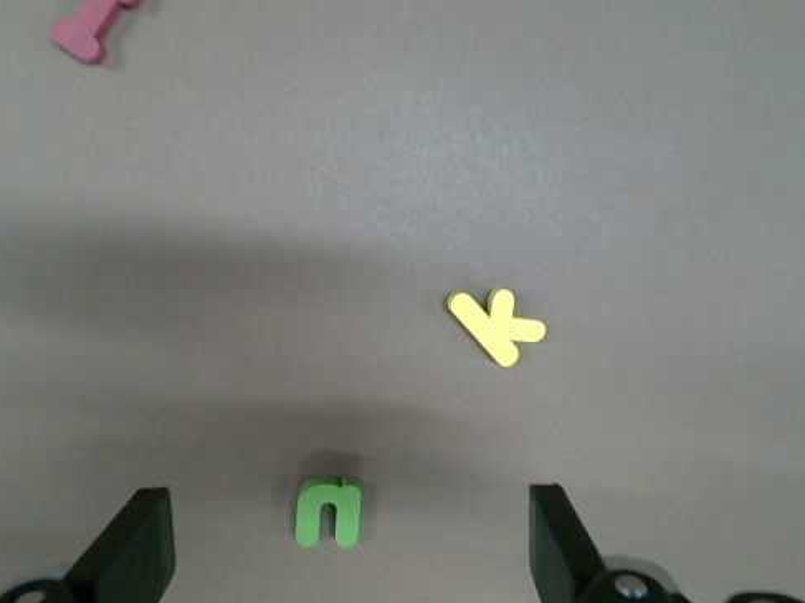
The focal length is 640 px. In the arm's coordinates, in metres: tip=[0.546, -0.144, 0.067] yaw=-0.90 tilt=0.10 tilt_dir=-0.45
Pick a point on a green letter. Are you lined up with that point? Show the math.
Green letter: pixel (341, 493)
Going straight down, the gripper lands at: (344, 412)
Gap right in the image: about -0.003 m
Gap up in the image: about -0.027 m
Image right, in the arm's axes = (cos(yaw), sin(yaw)) = (cos(-0.90), sin(-0.90)) = (0.622, -0.783)
Image up, in the arm's axes = (-sin(yaw), cos(yaw)) = (0.783, 0.622)
Move = gap right * image right + gap up * image up = -0.003 * (0.622, -0.783) + (-0.027) * (0.783, 0.622) = (-0.023, -0.014) m
New position = tip + move = (0.546, -0.144) + (-0.023, -0.014) = (0.523, -0.158) m
Length of the move = sqrt((-0.023)^2 + (-0.014)^2) = 0.027 m
Lined up (within 0.02 m)? 0.027 >= 0.02, so no
